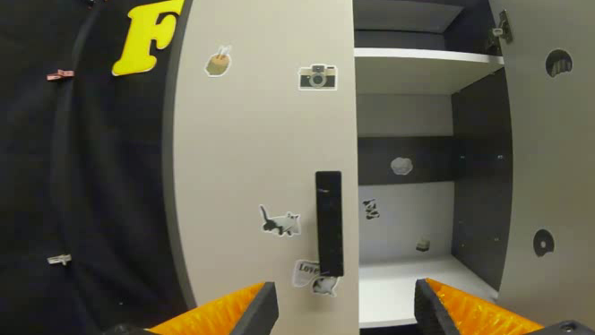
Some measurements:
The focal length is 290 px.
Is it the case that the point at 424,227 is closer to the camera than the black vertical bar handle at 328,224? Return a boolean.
False
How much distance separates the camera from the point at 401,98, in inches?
The depth is 24.3 inches.
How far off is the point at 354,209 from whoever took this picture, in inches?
I'd estimate 13.9 inches.
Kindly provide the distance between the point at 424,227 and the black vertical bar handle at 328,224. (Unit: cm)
Straight line: 42.0 centimetres.
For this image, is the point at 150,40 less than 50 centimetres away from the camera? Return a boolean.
False
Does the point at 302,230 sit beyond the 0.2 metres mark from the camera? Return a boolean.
True
